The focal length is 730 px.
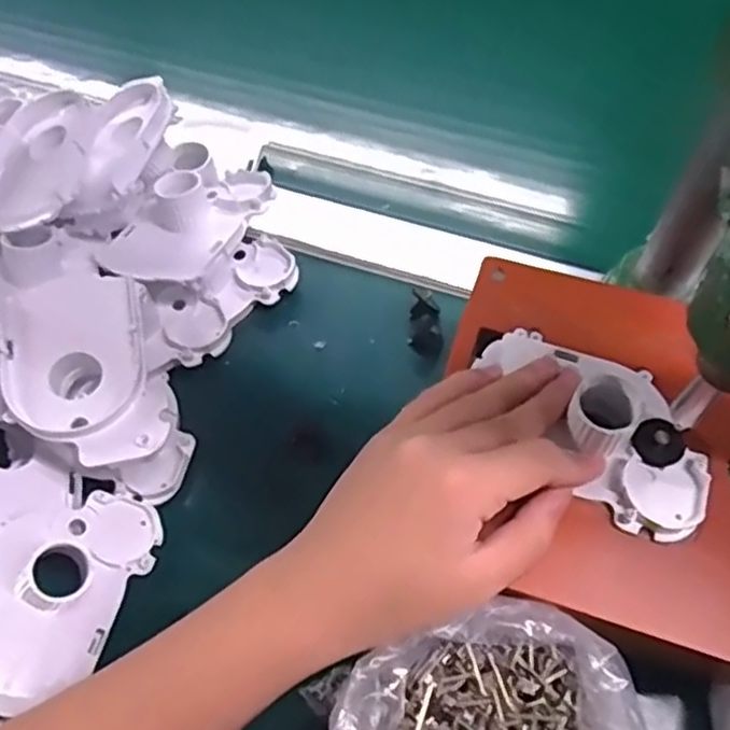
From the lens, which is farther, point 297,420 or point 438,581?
point 297,420

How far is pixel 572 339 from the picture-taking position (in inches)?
12.97

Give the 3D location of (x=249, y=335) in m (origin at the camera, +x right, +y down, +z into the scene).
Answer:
(-0.066, -0.017, 0.416)

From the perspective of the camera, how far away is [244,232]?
16.49 inches

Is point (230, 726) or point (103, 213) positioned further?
point (103, 213)

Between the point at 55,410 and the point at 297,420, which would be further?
the point at 297,420

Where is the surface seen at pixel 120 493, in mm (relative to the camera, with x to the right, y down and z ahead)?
(-122, 64, 365)

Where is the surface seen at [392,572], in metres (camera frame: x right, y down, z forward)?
(0.010, 0.072, 0.256)

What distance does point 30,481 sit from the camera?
14.05 inches

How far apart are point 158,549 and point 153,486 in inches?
1.25

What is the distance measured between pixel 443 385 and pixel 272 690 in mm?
134

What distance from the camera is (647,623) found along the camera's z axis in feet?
0.913

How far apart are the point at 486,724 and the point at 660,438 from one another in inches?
5.11

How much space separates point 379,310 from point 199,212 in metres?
0.117

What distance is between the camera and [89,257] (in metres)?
0.404

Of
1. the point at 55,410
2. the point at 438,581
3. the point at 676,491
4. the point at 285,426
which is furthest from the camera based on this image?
the point at 285,426

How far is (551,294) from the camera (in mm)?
340

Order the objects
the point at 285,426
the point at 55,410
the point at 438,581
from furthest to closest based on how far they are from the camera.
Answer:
the point at 285,426 → the point at 55,410 → the point at 438,581

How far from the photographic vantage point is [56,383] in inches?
14.01

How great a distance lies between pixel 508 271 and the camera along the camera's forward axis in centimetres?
35.1

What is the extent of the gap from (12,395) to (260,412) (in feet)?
0.394

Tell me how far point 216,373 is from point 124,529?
3.73 inches

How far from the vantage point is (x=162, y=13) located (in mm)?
1633
